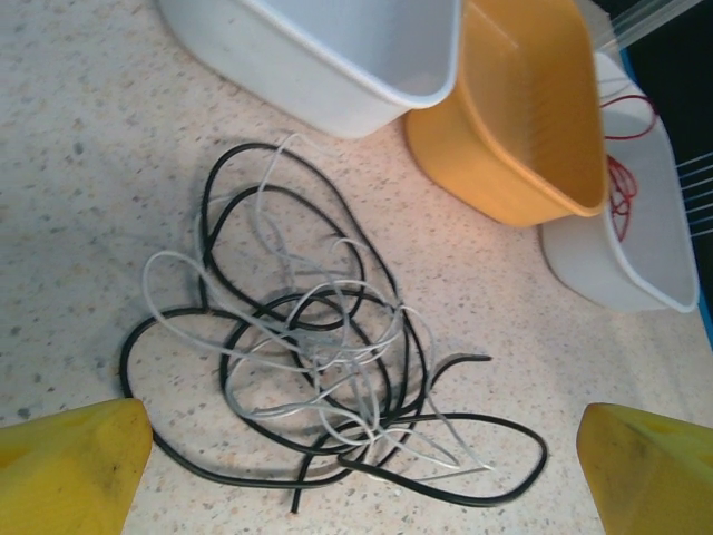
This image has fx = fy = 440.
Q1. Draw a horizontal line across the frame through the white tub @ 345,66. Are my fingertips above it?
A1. No.

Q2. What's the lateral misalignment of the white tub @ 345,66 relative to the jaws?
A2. Left 9 millimetres.

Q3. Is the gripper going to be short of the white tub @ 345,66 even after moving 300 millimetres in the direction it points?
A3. No.

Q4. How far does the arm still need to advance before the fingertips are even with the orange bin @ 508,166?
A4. Approx. 195 millimetres.

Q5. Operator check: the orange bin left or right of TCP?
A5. Right.

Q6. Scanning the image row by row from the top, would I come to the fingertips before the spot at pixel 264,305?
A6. No.

